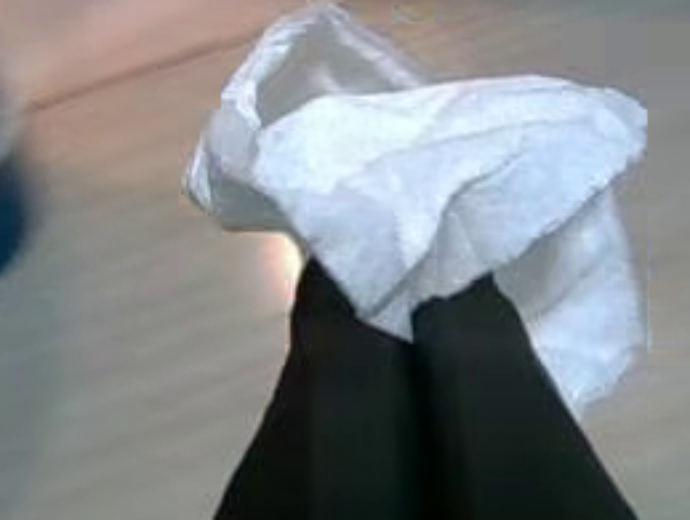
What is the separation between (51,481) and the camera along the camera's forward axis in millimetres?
952

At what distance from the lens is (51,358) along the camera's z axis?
102.7cm

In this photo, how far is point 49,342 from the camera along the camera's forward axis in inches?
40.87

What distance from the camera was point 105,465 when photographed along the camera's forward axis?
950mm
